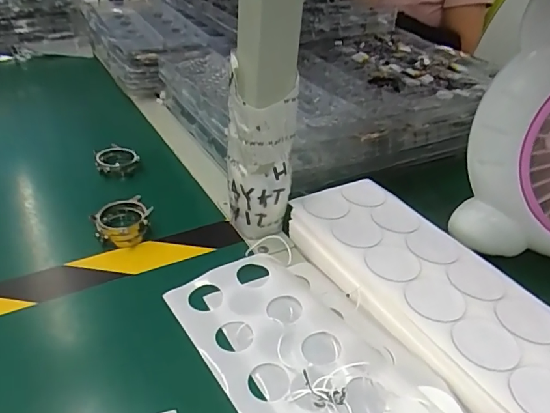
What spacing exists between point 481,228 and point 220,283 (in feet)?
0.840

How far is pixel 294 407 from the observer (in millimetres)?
310

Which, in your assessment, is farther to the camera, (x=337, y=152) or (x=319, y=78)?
(x=319, y=78)

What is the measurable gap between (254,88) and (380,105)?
0.671ft

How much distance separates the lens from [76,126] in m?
0.902

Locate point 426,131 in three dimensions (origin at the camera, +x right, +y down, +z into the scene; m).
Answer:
(0.187, -0.092, 0.583)

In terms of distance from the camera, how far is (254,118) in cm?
38.1

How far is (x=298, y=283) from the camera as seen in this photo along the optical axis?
1.343 feet

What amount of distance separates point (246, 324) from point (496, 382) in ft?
0.578

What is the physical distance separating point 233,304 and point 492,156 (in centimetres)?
26.5

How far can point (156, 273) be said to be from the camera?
0.409 m

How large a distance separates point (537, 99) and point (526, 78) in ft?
0.071

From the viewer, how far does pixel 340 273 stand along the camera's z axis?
1.332 ft

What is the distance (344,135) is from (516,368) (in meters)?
0.303

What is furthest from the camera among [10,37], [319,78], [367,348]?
[10,37]

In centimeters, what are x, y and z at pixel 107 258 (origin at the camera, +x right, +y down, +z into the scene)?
(-15.2, 4.8, 41.9)

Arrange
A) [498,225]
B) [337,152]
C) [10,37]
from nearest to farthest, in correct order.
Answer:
[498,225] → [337,152] → [10,37]

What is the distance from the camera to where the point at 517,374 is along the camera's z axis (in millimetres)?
307

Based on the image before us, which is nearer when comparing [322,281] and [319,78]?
[322,281]

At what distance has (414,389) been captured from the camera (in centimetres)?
31.9

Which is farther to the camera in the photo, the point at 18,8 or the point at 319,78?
the point at 18,8

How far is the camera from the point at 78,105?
0.875 m

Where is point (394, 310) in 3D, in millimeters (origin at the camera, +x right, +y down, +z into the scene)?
(91, 79, 358)
